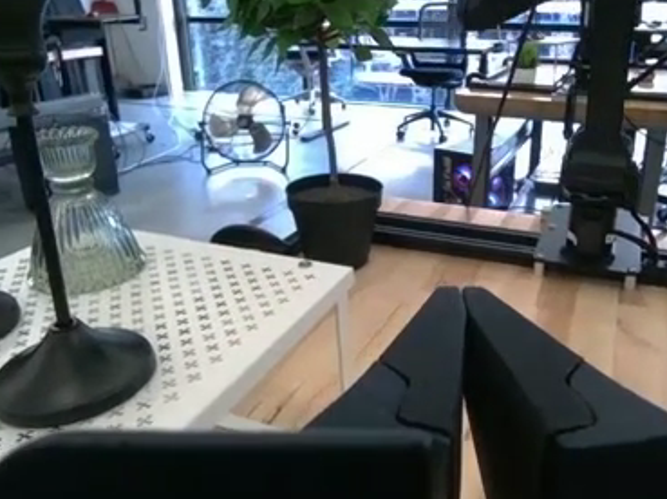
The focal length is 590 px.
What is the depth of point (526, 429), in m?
0.07
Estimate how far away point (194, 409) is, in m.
0.27
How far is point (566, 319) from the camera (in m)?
0.66
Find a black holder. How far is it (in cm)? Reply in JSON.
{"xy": [87, 369], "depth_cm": 26.4}
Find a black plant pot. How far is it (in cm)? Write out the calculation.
Pixel: (337, 210)
Edges: (292, 208), (373, 224)
Apparent size = sqrt((373 - 292)**2 + (224 - 208)**2) = 83 px
True size ~ 10.5 cm
Depth = focal length * true size / apparent size = 590 * 10.5 / 83 = 74.6 cm
